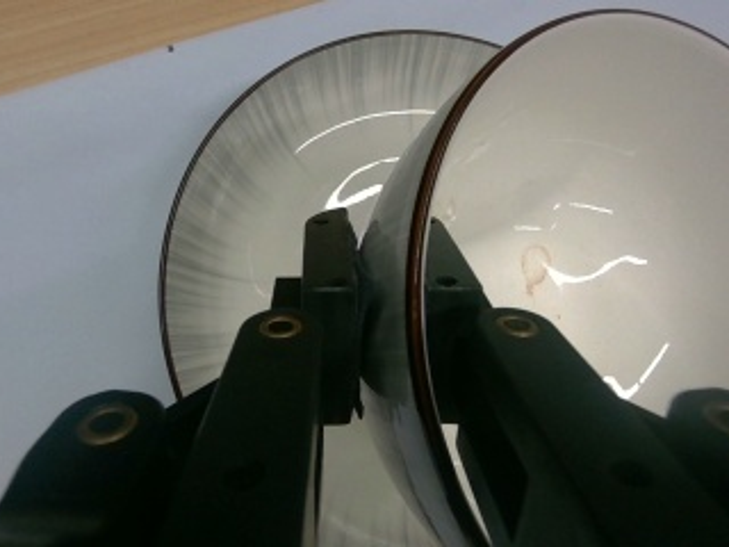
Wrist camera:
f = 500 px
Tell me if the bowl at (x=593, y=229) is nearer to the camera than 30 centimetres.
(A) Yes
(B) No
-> (A) Yes
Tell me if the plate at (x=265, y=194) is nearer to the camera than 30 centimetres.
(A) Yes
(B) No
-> (A) Yes
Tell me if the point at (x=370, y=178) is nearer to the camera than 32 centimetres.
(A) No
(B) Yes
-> (B) Yes
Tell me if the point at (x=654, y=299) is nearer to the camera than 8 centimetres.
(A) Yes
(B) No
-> (B) No
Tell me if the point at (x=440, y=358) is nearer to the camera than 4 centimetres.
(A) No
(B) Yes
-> (A) No
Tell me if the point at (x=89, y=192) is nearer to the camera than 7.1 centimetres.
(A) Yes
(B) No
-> (B) No
